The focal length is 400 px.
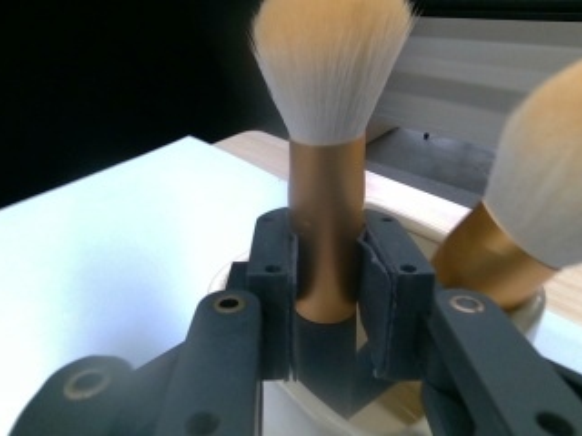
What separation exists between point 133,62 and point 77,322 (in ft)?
2.655

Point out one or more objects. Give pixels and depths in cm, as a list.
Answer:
- brush (324, 218): 8.8 cm

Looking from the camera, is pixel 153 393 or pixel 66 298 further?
pixel 66 298

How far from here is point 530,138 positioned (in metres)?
0.089

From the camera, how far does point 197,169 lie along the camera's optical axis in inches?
17.38

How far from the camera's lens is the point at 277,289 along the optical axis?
0.074 m

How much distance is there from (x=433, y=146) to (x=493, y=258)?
1.857 m

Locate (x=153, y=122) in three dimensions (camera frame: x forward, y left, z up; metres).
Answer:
(0.979, 0.342, 0.238)

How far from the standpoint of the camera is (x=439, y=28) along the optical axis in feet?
4.119

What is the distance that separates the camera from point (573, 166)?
3.16 inches

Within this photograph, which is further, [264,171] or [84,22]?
[84,22]

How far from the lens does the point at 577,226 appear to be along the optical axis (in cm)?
8.4

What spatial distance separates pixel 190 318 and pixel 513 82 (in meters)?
1.262

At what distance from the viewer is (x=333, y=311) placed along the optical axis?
92 mm

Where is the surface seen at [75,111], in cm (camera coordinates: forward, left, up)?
(89.8, 49.4, 24.4)

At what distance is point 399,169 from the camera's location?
1.700 m

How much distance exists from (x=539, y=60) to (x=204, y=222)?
1.165 m

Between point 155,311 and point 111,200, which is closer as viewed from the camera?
point 155,311
